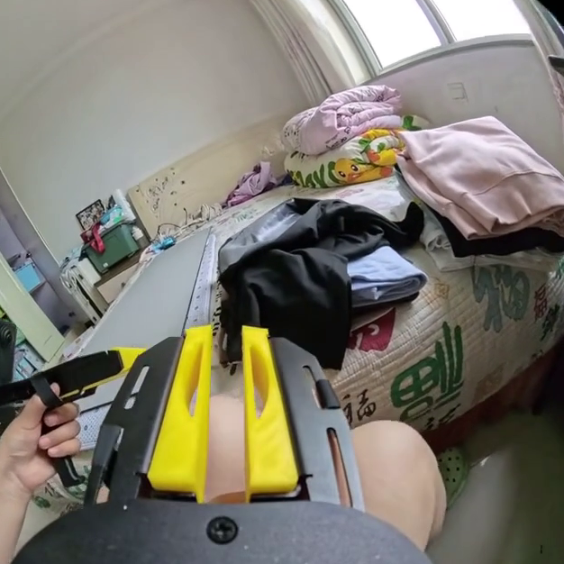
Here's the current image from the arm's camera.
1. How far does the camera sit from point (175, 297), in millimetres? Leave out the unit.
839
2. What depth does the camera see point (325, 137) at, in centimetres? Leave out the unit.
138.7
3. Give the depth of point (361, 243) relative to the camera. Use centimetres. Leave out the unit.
47.2
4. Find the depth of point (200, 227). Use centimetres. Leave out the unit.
226.3
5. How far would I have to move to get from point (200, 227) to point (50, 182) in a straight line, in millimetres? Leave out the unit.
2159
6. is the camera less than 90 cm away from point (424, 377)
yes
